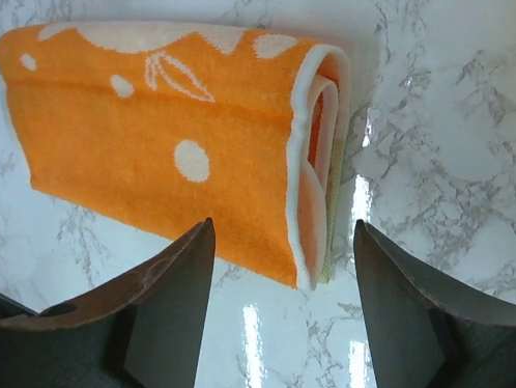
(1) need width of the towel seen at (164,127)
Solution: Best guess: 12.1 centimeters.
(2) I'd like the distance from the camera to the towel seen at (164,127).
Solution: 22.4 centimeters or so.
